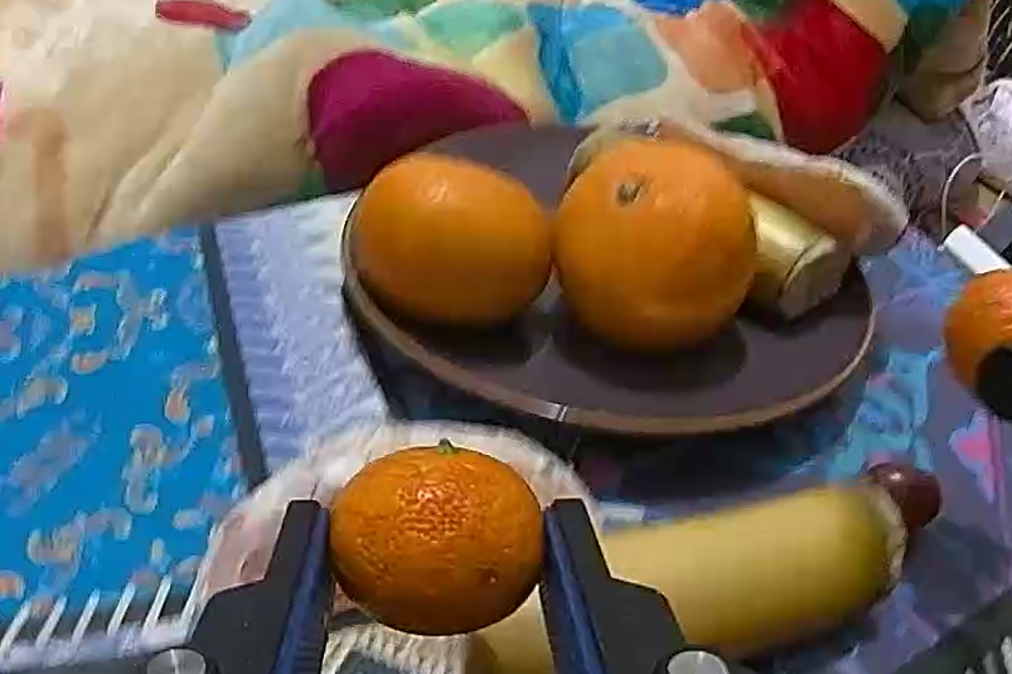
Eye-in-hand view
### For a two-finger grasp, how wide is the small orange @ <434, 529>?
Approx. 0.031 metres

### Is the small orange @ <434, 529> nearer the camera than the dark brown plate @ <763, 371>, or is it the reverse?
The small orange

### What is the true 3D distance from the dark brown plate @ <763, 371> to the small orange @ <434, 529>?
Approx. 0.170 metres

